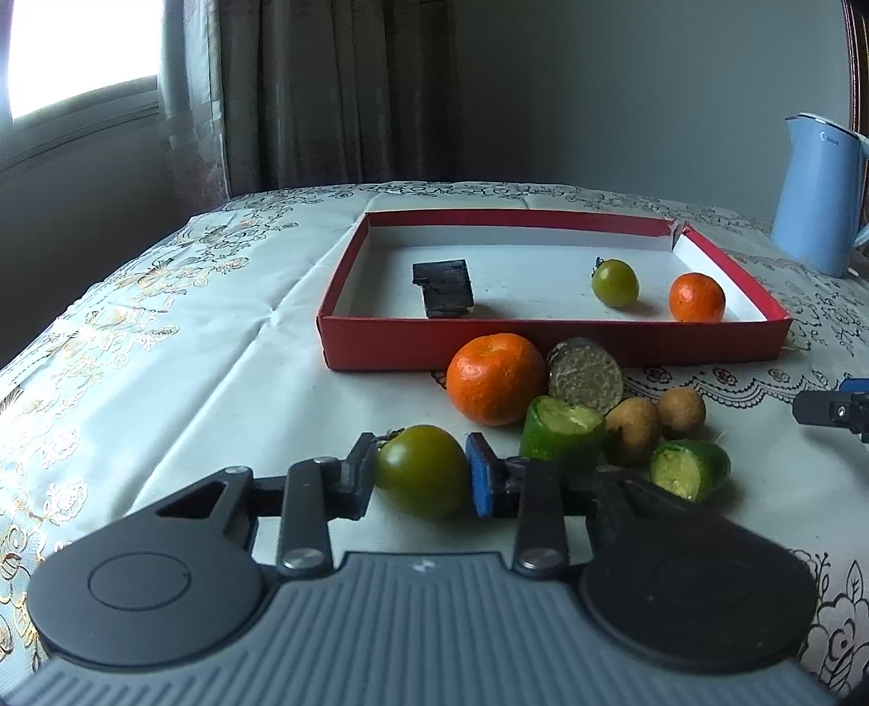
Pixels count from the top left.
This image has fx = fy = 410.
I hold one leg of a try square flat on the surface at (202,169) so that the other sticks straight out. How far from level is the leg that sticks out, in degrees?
approx. 9 deg
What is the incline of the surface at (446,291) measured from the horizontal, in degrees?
approx. 71 deg
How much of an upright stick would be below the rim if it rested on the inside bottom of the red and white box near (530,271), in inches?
approx. 1.3 inches
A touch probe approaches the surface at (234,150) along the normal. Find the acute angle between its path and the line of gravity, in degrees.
approx. 88 deg
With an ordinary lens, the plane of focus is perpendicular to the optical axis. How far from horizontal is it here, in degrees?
approx. 54 deg
